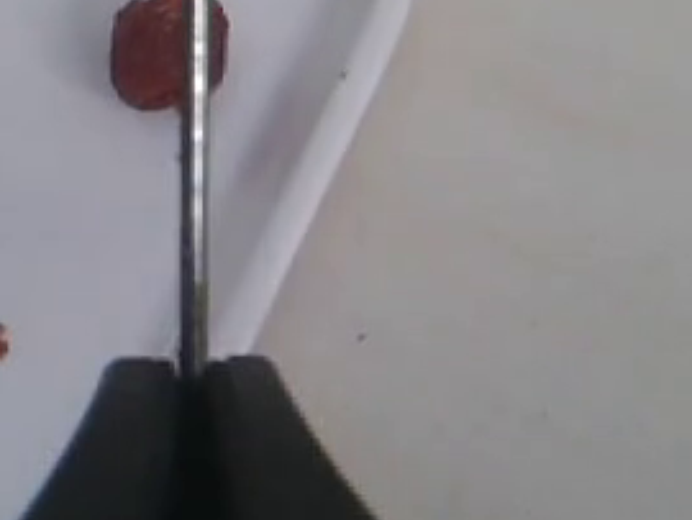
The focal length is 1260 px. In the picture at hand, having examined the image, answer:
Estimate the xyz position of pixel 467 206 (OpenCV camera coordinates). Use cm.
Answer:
(2.1, -1.0, 22.9)

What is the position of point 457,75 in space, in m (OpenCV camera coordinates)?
(0.020, -0.034, 0.234)

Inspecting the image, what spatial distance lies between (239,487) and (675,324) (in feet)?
0.476

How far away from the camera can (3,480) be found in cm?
22.3

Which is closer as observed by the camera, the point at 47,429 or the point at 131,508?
the point at 131,508

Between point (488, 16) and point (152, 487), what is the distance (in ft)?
0.526

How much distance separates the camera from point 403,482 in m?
0.222

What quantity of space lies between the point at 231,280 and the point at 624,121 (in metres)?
0.075

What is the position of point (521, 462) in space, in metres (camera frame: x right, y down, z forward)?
(0.028, 0.033, 0.221)

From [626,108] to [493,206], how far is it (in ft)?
0.096

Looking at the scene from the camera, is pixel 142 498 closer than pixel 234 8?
Yes

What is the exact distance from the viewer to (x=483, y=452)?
0.728ft

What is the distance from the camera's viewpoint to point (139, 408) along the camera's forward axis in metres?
0.105

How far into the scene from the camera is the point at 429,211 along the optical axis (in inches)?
9.04

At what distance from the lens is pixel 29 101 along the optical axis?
0.235 metres

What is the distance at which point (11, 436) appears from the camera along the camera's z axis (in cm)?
22.4

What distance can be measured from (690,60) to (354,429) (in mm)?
88

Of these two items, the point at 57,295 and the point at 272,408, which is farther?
the point at 57,295

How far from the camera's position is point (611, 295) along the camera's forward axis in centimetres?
22.6

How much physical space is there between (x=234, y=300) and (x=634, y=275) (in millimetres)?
68

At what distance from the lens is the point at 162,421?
0.338ft
